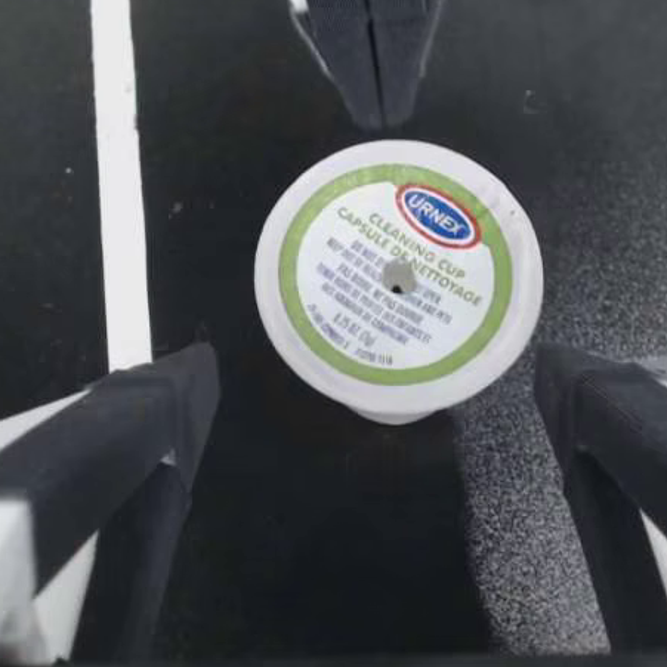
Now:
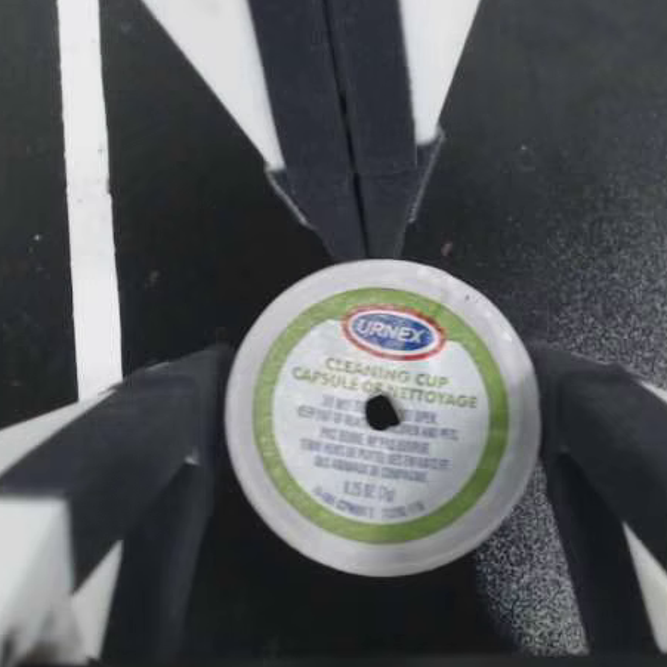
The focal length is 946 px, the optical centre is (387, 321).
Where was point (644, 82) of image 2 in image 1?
[642, 32]
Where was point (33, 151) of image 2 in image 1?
[64, 90]
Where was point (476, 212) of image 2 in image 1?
[483, 151]
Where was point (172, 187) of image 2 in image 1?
[195, 124]
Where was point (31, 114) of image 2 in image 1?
[63, 55]
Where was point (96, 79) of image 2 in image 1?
[125, 23]
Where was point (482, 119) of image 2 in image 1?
[489, 65]
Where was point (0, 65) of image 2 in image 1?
[34, 10]
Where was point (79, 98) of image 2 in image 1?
[108, 41]
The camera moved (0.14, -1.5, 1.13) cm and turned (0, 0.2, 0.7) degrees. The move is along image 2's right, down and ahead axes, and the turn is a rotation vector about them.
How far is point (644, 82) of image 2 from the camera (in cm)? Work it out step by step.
Match in image 1: (642, 32)
Lens distortion: small
With the camera's turn undone = (642, 32) rotated by (0, -0.2, -0.7) degrees = (635, 29)
Disparity in y = 29 - 82 = -53 px
Pixels from centre = 29 - 321 = -292 px
Depth = (focal length * move down - pixels from centre * move ahead) / disparity = (946 * (-1.5) - (-292) * 1.13) / (-53) = (-1419 - (-329.96)) / (-53) = -1089.04 / (-53) = 20.5 cm
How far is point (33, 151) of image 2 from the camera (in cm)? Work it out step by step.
Match in image 1: (64, 90)
Lens distortion: small
With the camera's turn undone = (64, 90) rotated by (0, -0.2, -0.7) degrees = (58, 94)
Disparity in y = 94 - 151 = -57 px
Pixels from centre = 94 - 321 = -227 px
Depth = (focal length * move down - pixels from centre * move ahead) / disparity = (946 * (-1.5) - (-227) * 1.13) / (-57) = (-1419 - (-256.51)) / (-57) = -1162.49 / (-57) = 20.4 cm
